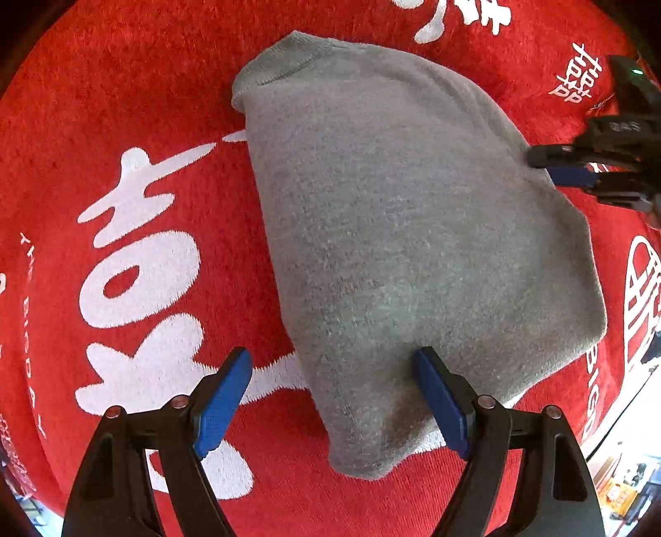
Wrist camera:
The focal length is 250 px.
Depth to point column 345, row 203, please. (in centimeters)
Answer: 11.5
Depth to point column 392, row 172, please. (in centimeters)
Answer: 12.1
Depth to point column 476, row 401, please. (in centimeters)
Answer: 6.8
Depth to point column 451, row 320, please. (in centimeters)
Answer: 10.9
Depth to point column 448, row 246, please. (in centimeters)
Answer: 11.6
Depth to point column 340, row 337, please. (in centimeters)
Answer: 10.1
